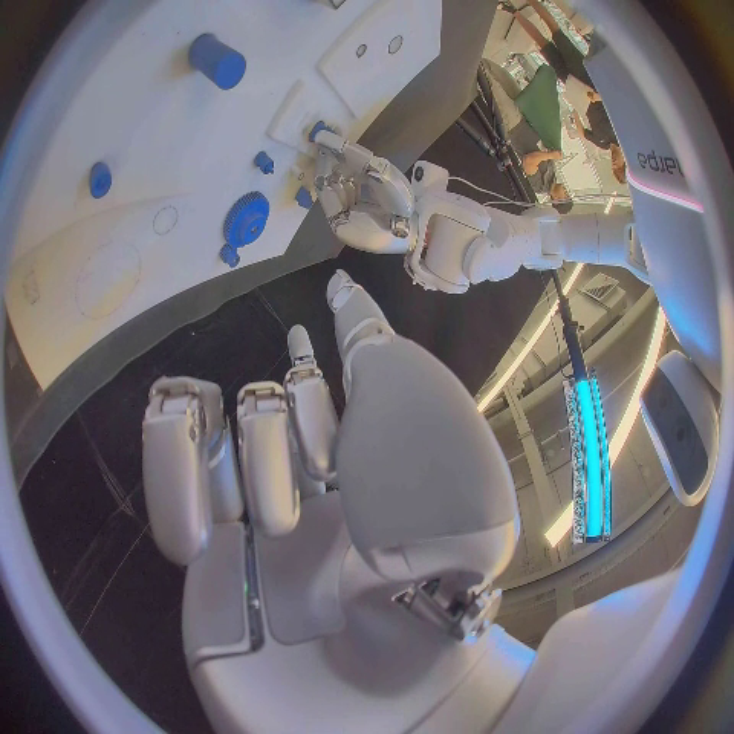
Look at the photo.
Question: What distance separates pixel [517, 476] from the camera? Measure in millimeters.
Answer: 2100 millimeters.

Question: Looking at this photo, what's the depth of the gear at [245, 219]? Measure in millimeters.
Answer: 183 millimeters.

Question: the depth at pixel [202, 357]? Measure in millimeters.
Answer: 621 millimeters.

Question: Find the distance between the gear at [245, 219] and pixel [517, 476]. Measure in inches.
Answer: 125.6 inches.

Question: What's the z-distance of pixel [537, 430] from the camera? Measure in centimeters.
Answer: 208.7 centimeters.

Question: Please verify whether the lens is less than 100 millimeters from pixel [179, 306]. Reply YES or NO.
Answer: NO.

